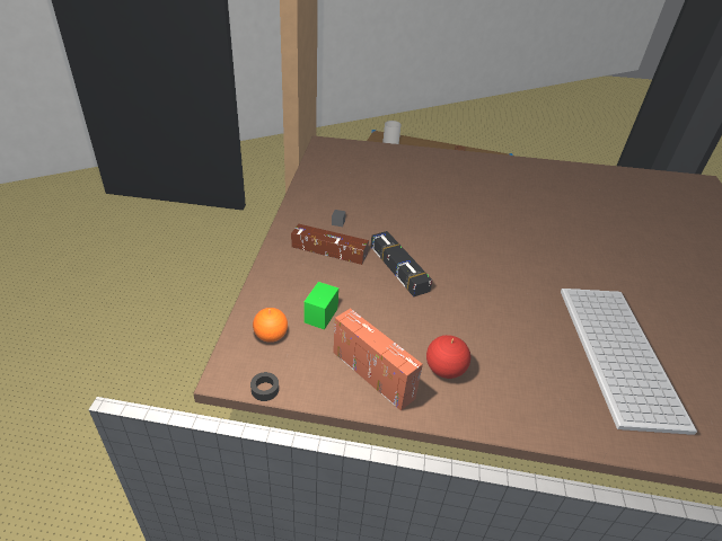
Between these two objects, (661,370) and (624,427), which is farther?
(661,370)

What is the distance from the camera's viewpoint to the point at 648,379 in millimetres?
1030

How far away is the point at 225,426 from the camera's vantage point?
615 millimetres

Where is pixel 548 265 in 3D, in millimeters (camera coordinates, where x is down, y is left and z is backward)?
(-12, -446, -1308)

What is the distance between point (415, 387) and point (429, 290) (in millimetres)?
307

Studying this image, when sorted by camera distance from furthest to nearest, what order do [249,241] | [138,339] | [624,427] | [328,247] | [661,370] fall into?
[249,241]
[138,339]
[328,247]
[661,370]
[624,427]

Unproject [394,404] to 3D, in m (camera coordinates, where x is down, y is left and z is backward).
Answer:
(0.239, -0.058, -0.957)

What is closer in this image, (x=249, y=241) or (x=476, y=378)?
(x=476, y=378)

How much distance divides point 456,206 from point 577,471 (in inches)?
42.98

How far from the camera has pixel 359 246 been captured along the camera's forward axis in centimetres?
124.7

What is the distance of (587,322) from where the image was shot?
113.7cm

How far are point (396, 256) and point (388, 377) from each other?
37.5cm

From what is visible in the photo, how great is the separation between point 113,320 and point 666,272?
2.089 meters

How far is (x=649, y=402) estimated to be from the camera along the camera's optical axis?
0.987 metres

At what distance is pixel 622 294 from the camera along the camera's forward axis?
4.000 feet

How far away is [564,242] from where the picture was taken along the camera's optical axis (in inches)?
54.51

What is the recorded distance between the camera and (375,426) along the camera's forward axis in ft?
3.053
